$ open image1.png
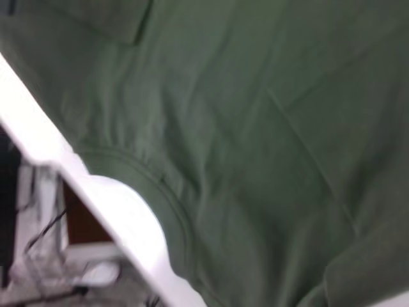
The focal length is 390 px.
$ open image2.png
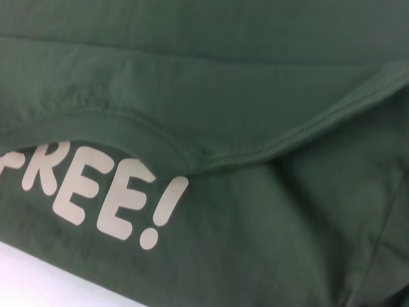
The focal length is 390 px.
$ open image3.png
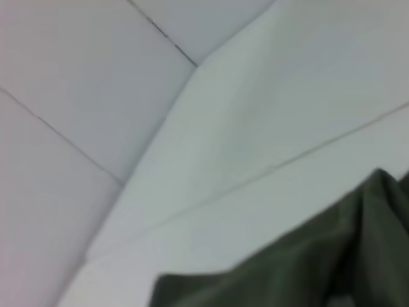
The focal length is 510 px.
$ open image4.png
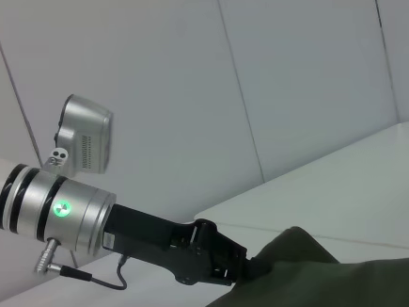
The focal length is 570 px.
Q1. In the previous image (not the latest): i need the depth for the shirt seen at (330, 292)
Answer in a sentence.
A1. The camera sees the shirt seen at (330, 292) at a depth of 346 millimetres.

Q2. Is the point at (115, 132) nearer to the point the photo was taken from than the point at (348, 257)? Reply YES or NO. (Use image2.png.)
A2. NO

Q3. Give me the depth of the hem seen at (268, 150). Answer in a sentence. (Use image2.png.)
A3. In camera coordinates, the hem seen at (268, 150) has a depth of 242 millimetres.

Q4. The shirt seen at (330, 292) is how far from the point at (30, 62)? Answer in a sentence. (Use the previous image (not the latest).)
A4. A string stretched from the point at (30, 62) to the shirt seen at (330, 292) would measure 868 millimetres.

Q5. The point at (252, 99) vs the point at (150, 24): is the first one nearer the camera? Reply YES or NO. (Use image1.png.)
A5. YES

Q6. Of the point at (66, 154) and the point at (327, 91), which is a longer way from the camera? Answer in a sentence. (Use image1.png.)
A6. When the point at (66, 154) and the point at (327, 91) are compared by camera distance, the farther is the point at (66, 154).

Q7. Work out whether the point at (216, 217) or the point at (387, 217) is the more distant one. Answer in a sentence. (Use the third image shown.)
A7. Comparing how far the point at (216, 217) and the point at (387, 217) are from the camera, the farther is the point at (216, 217).

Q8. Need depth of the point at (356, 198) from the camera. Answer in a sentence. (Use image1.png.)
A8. The point at (356, 198) has a depth from the camera of 231 millimetres.

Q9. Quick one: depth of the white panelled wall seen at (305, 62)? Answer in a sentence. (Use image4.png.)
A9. From the lens, the white panelled wall seen at (305, 62) is about 1137 millimetres away.

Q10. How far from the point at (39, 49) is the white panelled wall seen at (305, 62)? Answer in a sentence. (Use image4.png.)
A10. The point at (39, 49) lies at a distance from the white panelled wall seen at (305, 62) of about 525 millimetres.

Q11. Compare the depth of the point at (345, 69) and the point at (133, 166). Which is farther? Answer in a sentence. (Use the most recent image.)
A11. Comparing how far the point at (345, 69) and the point at (133, 166) are from the camera, the farther is the point at (345, 69).

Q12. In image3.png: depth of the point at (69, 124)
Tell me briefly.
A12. The point at (69, 124) sits 1055 millimetres from the camera.

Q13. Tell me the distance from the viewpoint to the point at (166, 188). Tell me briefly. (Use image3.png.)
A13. The depth of the point at (166, 188) is 857 millimetres.

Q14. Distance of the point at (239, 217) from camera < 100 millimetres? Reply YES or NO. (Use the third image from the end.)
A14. NO

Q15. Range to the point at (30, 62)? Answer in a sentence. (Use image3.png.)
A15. Relative to the camera, the point at (30, 62) sits at a depth of 1046 millimetres.

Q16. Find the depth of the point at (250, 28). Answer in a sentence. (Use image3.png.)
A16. Along the camera's viewing axis, the point at (250, 28) is 1145 millimetres out.

